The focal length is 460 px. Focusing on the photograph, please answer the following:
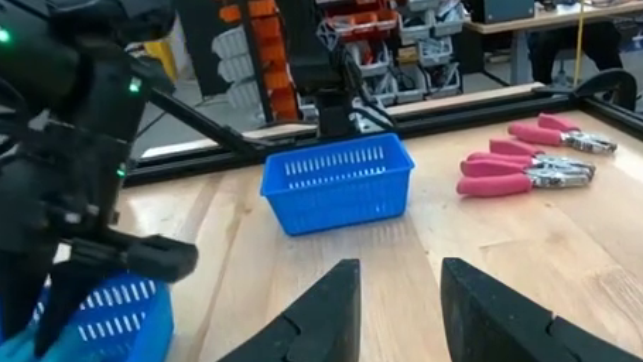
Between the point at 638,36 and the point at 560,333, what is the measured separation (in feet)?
14.215

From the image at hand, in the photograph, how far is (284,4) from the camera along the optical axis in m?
0.571

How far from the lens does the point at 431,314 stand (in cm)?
32.9

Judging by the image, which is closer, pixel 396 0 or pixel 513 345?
pixel 513 345

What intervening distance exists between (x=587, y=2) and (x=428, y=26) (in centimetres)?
80.9

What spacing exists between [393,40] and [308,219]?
6.237 ft

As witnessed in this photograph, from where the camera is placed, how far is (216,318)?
37.6cm

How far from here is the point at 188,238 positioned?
515 mm

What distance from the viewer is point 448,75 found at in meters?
2.217

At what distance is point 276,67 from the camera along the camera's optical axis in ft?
8.707

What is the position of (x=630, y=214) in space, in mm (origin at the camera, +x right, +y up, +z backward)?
(279, -30, -391)

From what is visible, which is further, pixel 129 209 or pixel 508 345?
pixel 129 209

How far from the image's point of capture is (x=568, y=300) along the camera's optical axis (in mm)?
311

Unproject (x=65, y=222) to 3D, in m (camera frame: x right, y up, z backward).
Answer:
(-0.147, -0.024, -0.273)

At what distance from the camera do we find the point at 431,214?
18.19 inches

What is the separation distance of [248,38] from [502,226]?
2425 millimetres

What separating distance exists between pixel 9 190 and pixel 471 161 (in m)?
0.422

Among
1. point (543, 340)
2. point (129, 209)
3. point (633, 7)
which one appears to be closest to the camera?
point (543, 340)

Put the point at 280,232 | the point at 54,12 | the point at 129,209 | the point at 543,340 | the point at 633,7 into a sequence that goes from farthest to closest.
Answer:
the point at 633,7 → the point at 129,209 → the point at 280,232 → the point at 54,12 → the point at 543,340

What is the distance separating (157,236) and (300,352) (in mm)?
281

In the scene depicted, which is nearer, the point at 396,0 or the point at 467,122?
the point at 467,122

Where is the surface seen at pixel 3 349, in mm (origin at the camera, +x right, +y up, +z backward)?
(-209, -112, -312)

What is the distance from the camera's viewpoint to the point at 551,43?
2.375 meters
